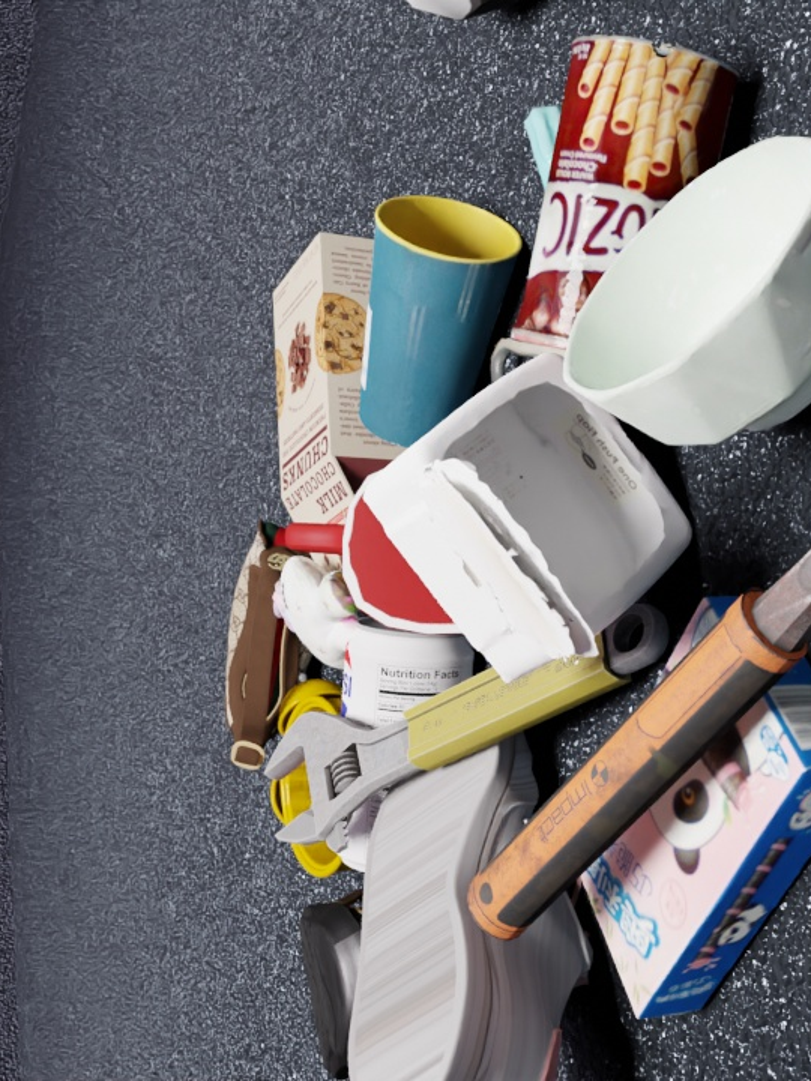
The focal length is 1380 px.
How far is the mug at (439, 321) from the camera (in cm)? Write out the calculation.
Edges: (427, 196), (408, 447)
Real size ≈ 13.7 cm
Size in pixels = sqrt((427 - 408)^2 + (447 - 196)^2) = 252 px
Depth = focal length * real size / size in pixels = 1380 * 13.7 / 252 = 75.0 cm
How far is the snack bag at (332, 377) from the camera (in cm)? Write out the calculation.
Edges: (325, 232), (338, 521)
Real size ≈ 17.7 cm
Size in pixels = sqrt((338 - 325)^2 + (521 - 232)^2) = 289 px
Depth = focal length * real size / size in pixels = 1380 * 17.7 / 289 = 84.5 cm
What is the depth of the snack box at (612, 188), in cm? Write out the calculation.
Edges: (628, 37), (563, 348)
Real size ≈ 12.9 cm
Size in pixels = sqrt((628 - 563)^2 + (348 - 37)^2) = 318 px
Depth = focal length * real size / size in pixels = 1380 * 12.9 / 318 = 56.0 cm
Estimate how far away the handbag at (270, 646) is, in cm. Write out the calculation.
Edges: (267, 523), (255, 771)
Real size ≈ 17.1 cm
Size in pixels = sqrt((267 - 255)^2 + (771 - 523)^2) = 248 px
Depth = focal length * real size / size in pixels = 1380 * 17.1 / 248 = 95.2 cm
